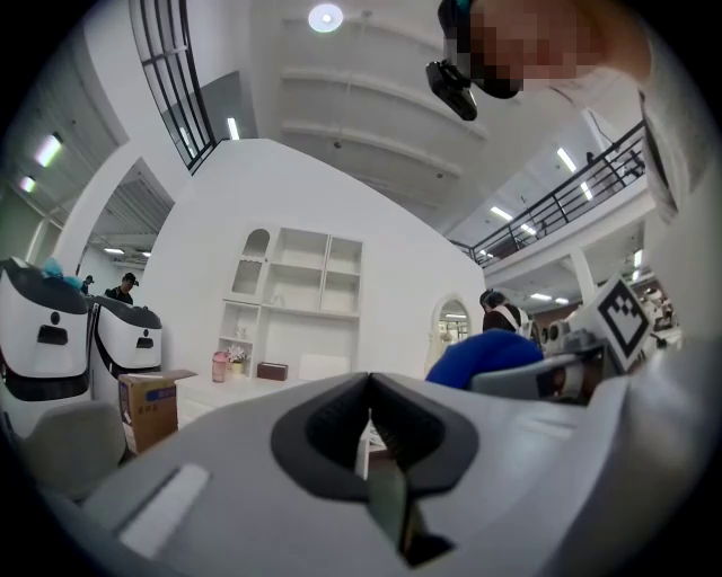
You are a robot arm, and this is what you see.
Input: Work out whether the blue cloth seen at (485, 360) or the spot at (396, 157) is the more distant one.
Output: the spot at (396, 157)
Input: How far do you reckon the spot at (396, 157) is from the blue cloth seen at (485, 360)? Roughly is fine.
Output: roughly 5.8 m
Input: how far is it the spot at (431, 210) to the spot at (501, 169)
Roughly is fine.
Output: roughly 2.7 m
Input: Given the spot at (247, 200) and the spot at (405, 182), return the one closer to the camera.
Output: the spot at (247, 200)
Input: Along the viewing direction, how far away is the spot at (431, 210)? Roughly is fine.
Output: roughly 5.8 m
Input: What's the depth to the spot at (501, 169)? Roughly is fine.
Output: roughly 3.7 m
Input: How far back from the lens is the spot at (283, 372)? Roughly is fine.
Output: roughly 1.1 m
